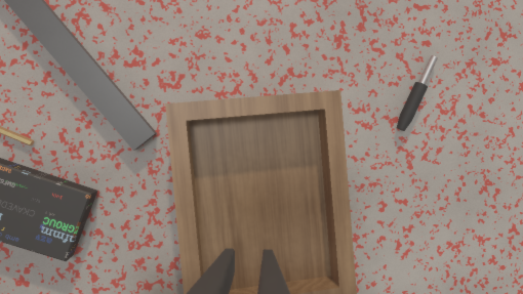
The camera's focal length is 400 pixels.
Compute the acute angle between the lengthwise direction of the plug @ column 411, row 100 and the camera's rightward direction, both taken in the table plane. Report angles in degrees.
64 deg
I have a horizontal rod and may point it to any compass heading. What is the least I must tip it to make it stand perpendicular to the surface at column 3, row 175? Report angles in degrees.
90 deg
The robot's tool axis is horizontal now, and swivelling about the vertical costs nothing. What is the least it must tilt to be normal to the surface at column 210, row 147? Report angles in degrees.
90 deg
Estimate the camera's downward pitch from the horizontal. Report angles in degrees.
84 deg
